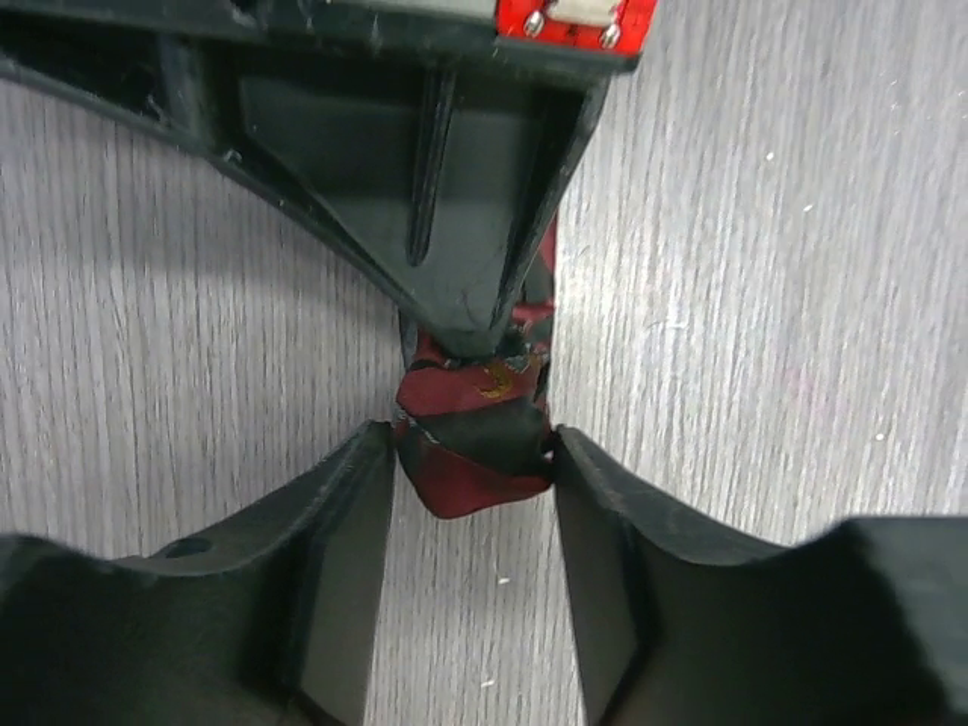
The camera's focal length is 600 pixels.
* **measured fingertip distance to the fabric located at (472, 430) (cm):** 1.5
